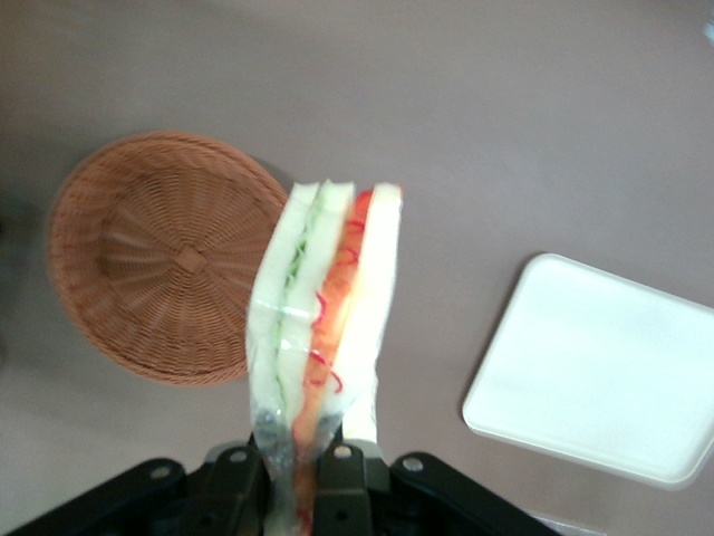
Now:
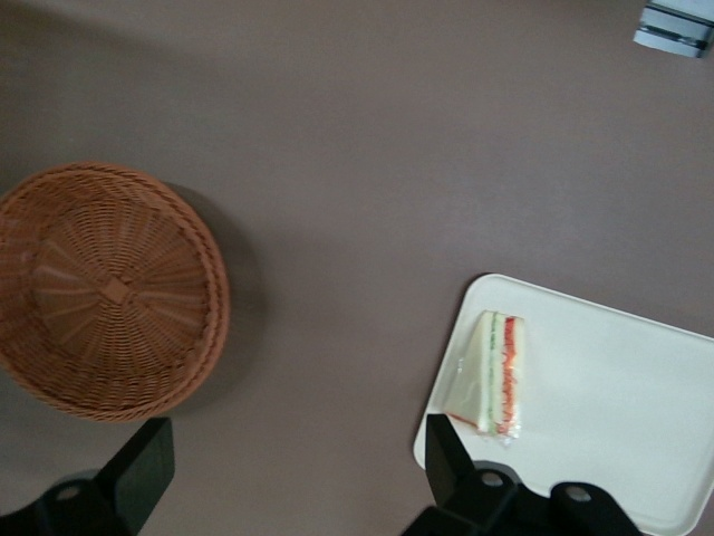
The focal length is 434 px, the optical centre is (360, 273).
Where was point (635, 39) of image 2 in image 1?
[703, 31]
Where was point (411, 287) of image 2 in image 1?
[472, 263]
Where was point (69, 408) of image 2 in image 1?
[147, 372]
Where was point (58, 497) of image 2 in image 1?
on the gripper
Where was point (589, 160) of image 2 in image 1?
[648, 150]
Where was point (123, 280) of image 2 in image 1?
[196, 250]
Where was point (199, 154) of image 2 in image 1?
[275, 125]
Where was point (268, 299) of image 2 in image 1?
hidden
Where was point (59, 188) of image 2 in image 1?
[138, 155]
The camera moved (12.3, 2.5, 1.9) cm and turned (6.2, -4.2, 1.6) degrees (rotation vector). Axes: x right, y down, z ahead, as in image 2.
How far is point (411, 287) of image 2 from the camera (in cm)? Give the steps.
Same point in image 1: (472, 263)
Lens distortion: small
With the camera's turn undone = (472, 263) rotated by (-6.2, 4.2, -1.6) degrees = (507, 307)
Disparity in x = 507 − 411 = 96 px
Pixels from centre = 507 − 360 = 147 px
Depth = (focal length × move right − pixels from centre × move ahead) / disparity = (434 × 12.3 − 147 × 1.9) / 96 = (5338.2 − 279.3) / 96 = 5058.9 / 96 = 52.7 cm
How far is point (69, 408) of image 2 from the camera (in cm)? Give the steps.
Same point in image 1: (147, 372)
Lens distortion: small
With the camera's turn undone = (147, 372) rotated by (-6.2, 4.2, -1.6) degrees = (183, 424)
Disparity in x = 183 − 69 = 114 px
Pixels from centre = 183 − 360 = -177 px
Depth = (focal length × move right − pixels from centre × move ahead) / disparity = (434 × 12.3 − (-177) × 1.9) / 114 = (5338.2 − (-336.3)) / 114 = 5674.5 / 114 = 49.8 cm
